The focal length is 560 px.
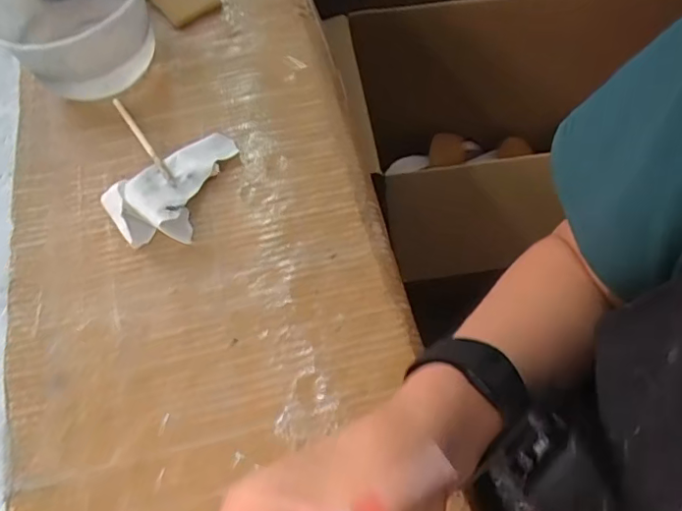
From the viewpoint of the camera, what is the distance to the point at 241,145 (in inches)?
17.56

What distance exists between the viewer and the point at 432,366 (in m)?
0.241

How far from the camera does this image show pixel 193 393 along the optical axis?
35.4 cm

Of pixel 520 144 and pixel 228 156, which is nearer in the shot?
pixel 228 156

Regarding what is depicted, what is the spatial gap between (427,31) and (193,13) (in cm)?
56.5

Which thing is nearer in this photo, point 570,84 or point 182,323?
point 182,323

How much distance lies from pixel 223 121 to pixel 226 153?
5.0 cm

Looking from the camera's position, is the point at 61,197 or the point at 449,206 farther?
the point at 449,206

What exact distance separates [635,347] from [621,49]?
3.281 ft

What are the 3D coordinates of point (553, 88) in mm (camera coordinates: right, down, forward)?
(437, -342, 1147)

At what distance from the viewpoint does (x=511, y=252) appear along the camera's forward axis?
2.446ft

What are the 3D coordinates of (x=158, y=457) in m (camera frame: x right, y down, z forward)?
(-0.110, 0.121, 0.336)

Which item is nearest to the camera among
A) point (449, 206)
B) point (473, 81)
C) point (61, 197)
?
point (61, 197)

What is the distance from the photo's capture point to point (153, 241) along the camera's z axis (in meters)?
0.401

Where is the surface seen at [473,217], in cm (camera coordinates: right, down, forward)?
(17.2, -4.9, 72.6)

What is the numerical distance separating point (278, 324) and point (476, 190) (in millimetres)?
432

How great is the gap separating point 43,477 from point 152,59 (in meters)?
0.340

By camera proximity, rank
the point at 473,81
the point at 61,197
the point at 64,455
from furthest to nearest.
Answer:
the point at 473,81 → the point at 61,197 → the point at 64,455

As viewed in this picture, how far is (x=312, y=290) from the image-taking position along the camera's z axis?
0.390m

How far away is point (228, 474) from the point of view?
1.067ft

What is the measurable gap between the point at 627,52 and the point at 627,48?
14 millimetres

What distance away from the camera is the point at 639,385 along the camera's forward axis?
21.9 cm

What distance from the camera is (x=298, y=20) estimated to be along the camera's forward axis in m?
0.511
